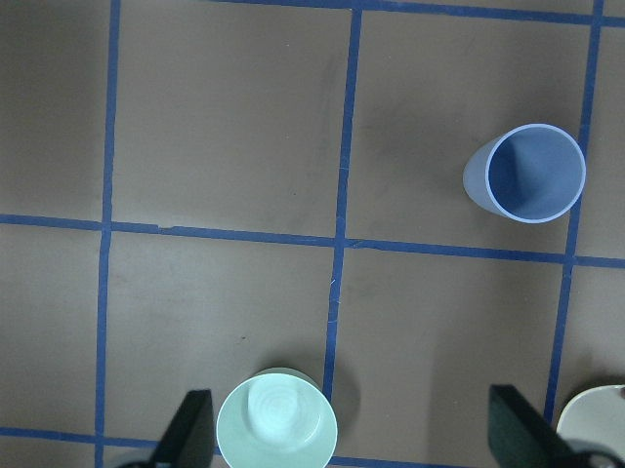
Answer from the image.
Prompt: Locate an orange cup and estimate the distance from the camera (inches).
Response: The camera can't see the orange cup from here.

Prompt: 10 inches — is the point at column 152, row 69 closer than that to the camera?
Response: No

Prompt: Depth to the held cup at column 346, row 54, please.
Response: I don't see the held cup anywhere in the frame.

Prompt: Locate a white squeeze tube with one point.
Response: This photo doesn't show any white squeeze tube.

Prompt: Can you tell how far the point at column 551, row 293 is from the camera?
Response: Approximately 18.5 inches

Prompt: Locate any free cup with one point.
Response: column 527, row 175

